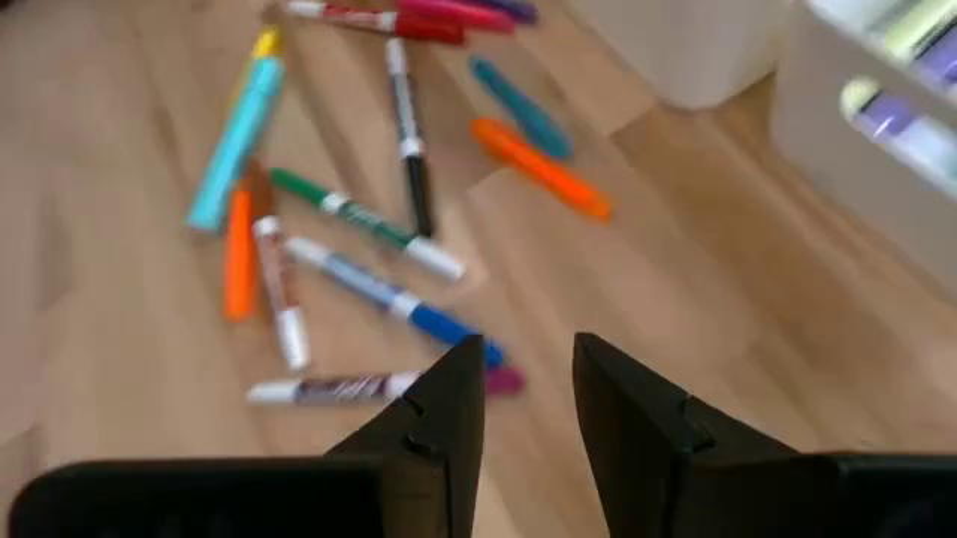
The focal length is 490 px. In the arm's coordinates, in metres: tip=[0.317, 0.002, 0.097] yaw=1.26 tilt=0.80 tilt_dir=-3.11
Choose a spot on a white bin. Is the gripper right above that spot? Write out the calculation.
White bin: at (699, 44)
Spot straight below the gripper: (594, 404)
Error right in the image: about 0.058 m
Error up in the image: about 0.131 m
Image right, in the arm's axes = (cos(yaw), sin(yaw)) = (cos(1.26), sin(1.26)) = (0.306, 0.952)
Image up, in the arm's axes = (-sin(yaw), cos(yaw)) = (-0.952, 0.306)
Move = error right * image right + error up * image up = 0.058 * (0.306, 0.952) + 0.131 * (-0.952, 0.306) = (-0.107, 0.095) m
Goal = tip + move = (0.317, 0.002) + (-0.107, 0.095) = (0.210, 0.097) m
Distance to move = sqrt((-0.107)^2 + 0.095^2) = 0.143 m
Lined up (within 0.02 m)? 0.143 >= 0.02, so no
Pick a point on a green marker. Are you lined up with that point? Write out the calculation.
Green marker: at (334, 202)
Spot straight below the gripper: (594, 404)
Error right in the image: about -0.128 m
Error up in the image: about 0.109 m
Image right, in the arm's axes = (cos(yaw), sin(yaw)) = (cos(1.26), sin(1.26)) = (0.306, 0.952)
Image up, in the arm's axes = (-sin(yaw), cos(yaw)) = (-0.952, 0.306)
Move = error right * image right + error up * image up = -0.128 * (0.306, 0.952) + 0.109 * (-0.952, 0.306) = (-0.143, -0.089) m
Goal = tip + move = (0.317, 0.002) + (-0.143, -0.089) = (0.174, -0.087) m
Distance to move = sqrt((-0.143)^2 + (-0.089)^2) = 0.168 m
Lined up (within 0.02 m)? 0.168 >= 0.02, so no
